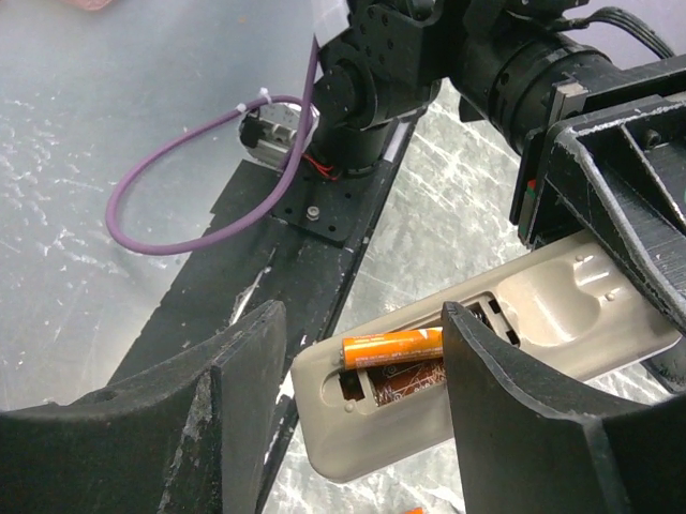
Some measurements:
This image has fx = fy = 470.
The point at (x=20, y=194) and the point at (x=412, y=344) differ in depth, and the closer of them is the point at (x=412, y=344).
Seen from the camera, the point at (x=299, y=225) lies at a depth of 16 inches.
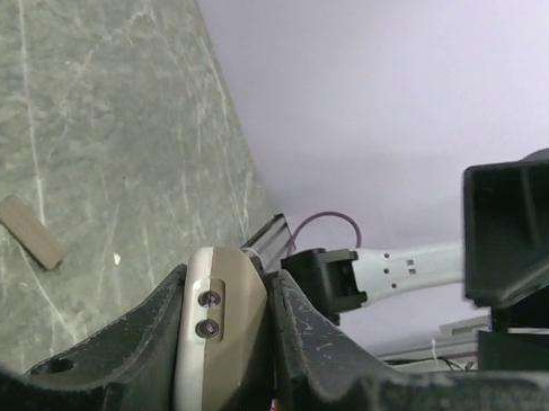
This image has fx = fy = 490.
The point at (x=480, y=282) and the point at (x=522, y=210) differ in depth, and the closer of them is the point at (x=480, y=282).
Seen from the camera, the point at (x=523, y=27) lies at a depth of 28 inches.
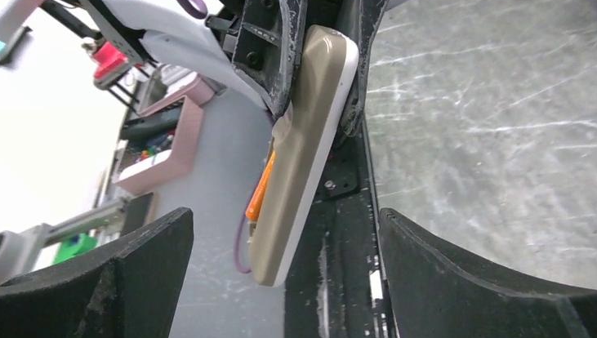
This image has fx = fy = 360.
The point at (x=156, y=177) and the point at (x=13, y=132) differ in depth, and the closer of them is the point at (x=156, y=177).
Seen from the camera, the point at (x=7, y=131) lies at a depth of 86 inches.
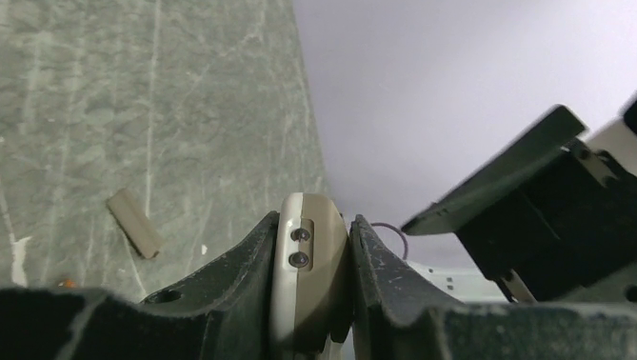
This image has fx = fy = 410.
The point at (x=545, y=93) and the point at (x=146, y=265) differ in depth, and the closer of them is the point at (x=146, y=265).
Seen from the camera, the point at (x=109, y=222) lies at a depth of 12 inches.
